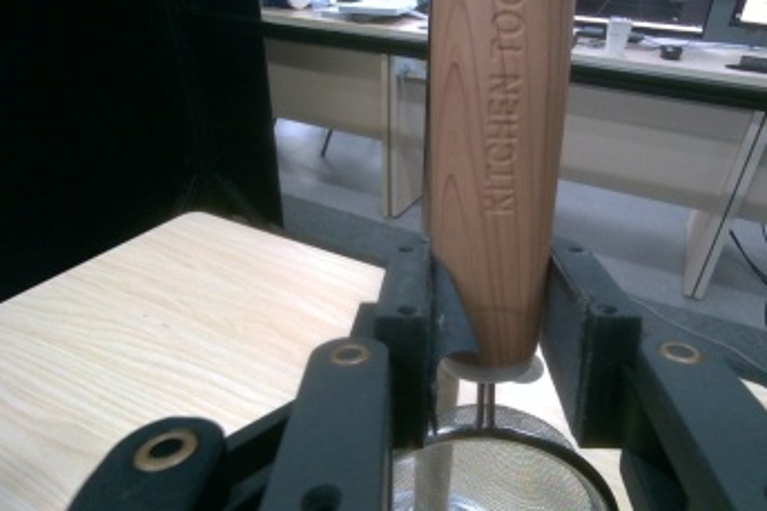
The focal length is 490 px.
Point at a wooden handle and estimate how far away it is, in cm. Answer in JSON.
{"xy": [502, 14], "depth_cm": 7.9}
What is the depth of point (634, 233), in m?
2.028
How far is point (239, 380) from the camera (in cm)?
45.4
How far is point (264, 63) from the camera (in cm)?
128.5
